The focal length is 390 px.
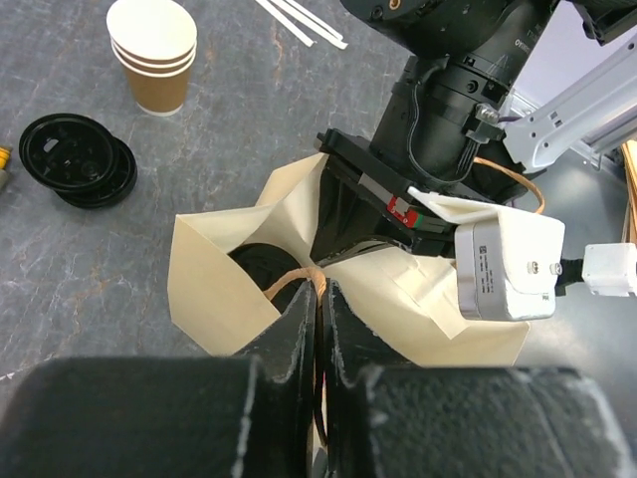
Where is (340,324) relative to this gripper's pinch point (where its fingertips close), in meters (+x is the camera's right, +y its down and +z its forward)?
(0.006, 0.003, -0.050)

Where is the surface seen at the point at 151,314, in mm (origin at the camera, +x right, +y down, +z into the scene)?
(-190, 81, 428)

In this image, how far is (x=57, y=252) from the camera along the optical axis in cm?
41.9

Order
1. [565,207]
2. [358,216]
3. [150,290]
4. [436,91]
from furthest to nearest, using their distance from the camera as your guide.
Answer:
[565,207] > [150,290] > [358,216] > [436,91]

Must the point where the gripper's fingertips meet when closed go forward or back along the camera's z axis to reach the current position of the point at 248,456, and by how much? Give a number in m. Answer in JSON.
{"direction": "back", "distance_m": 0.113}

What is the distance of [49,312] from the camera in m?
0.398

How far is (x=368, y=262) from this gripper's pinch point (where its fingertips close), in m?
0.146

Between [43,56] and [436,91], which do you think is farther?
[43,56]

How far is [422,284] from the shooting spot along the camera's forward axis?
0.294 metres

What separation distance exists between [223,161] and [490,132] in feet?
1.276

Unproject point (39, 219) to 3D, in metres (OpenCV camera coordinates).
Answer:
(-0.313, -0.023, 0.424)

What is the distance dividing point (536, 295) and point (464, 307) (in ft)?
0.094

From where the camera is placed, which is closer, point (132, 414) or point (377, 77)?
point (132, 414)

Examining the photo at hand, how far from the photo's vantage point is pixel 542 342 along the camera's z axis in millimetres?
581

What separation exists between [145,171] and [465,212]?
0.424m

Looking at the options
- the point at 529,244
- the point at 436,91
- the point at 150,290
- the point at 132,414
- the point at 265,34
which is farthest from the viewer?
the point at 265,34

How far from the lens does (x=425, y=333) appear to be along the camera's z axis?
1.002 ft

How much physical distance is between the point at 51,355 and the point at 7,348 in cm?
3.9

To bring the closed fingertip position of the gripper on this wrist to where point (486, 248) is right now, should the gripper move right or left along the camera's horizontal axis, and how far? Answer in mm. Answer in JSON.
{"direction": "right", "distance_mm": 67}

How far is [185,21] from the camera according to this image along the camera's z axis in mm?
428

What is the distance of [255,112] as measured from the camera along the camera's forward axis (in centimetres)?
55.9

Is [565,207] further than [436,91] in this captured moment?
Yes

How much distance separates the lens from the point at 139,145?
0.488m

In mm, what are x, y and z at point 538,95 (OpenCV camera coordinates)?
(420, -284, 755)

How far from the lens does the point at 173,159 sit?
19.53 inches

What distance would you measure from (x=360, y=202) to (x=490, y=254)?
10.8cm

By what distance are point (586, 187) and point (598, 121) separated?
1.258 feet
